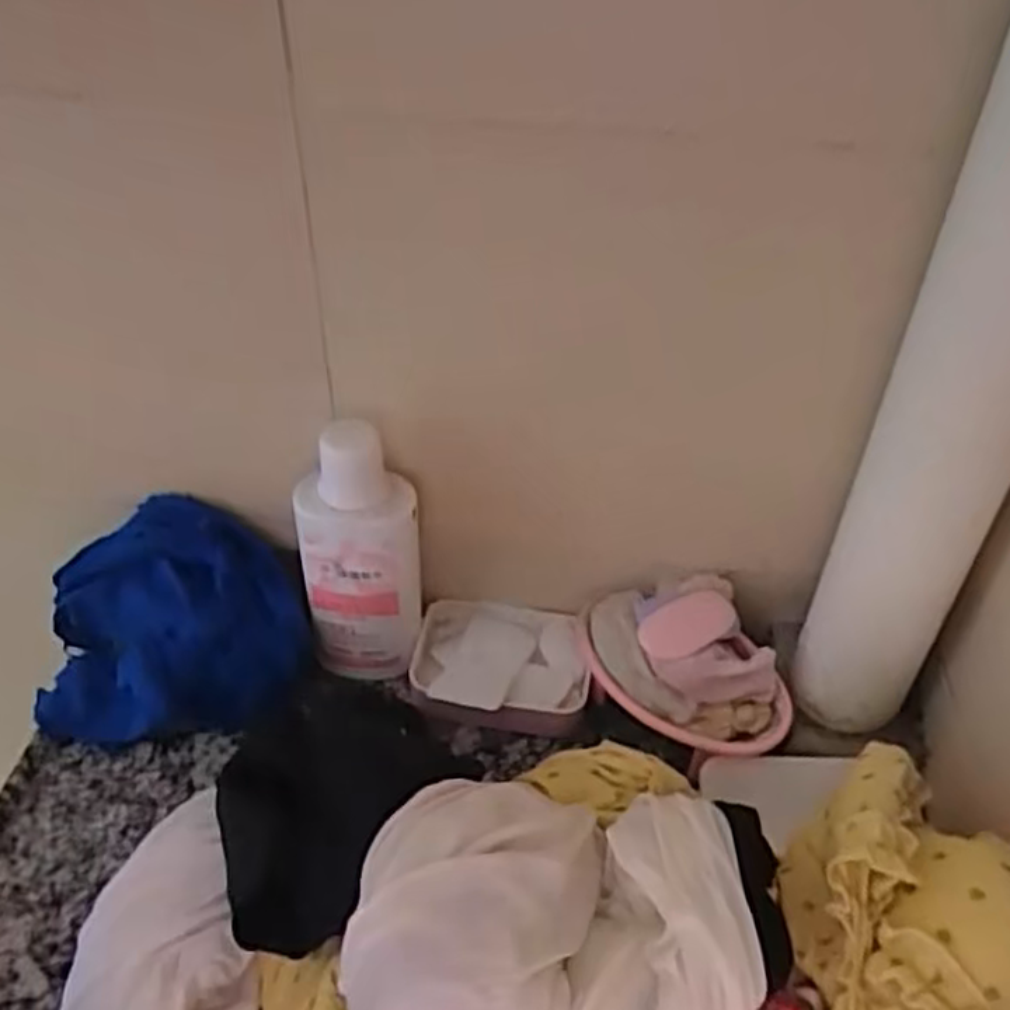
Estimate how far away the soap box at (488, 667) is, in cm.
69.9
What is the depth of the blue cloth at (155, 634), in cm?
67.3
